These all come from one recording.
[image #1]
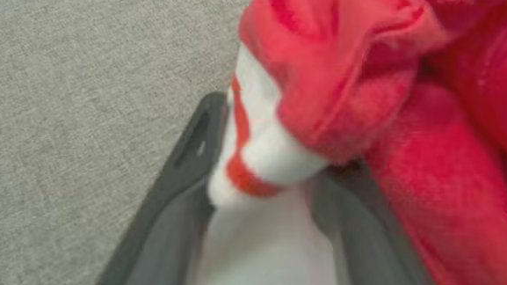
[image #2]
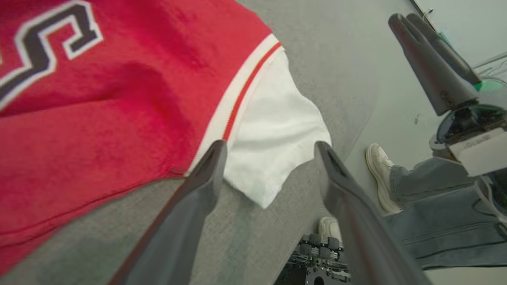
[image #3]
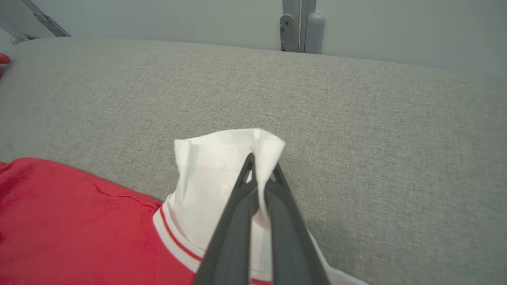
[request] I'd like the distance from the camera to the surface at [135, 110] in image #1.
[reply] roughly 157 millimetres
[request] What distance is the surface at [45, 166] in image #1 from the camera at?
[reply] roughly 143 millimetres
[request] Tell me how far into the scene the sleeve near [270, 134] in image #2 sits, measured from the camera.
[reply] roughly 169 millimetres
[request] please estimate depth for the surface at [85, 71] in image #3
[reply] roughly 261 millimetres
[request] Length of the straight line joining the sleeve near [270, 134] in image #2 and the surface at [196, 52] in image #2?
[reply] roughly 77 millimetres
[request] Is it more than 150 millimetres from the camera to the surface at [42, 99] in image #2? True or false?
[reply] false
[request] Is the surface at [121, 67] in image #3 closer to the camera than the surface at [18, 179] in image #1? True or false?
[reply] false
